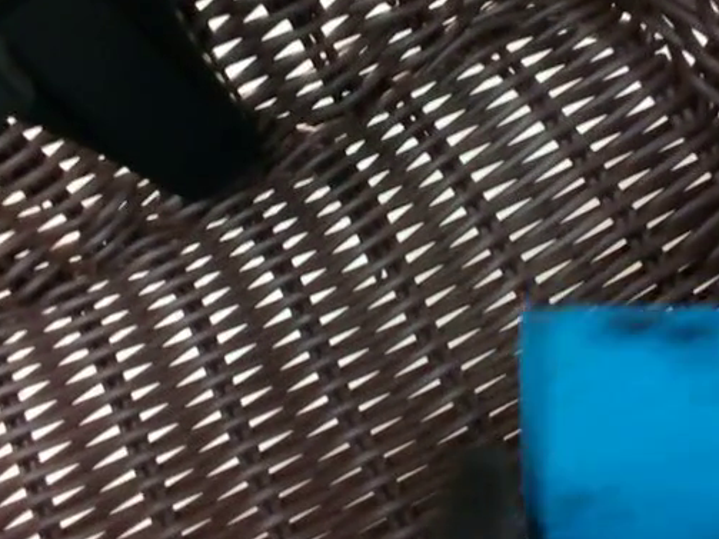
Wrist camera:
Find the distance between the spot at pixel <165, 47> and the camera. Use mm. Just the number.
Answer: 169
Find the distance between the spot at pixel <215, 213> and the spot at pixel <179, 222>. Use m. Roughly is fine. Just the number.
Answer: 0.01
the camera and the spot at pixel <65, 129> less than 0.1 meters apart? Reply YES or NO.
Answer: NO
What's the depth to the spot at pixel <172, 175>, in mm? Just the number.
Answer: 194
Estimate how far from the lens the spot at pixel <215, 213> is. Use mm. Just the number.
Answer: 233
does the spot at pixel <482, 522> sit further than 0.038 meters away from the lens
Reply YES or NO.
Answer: YES
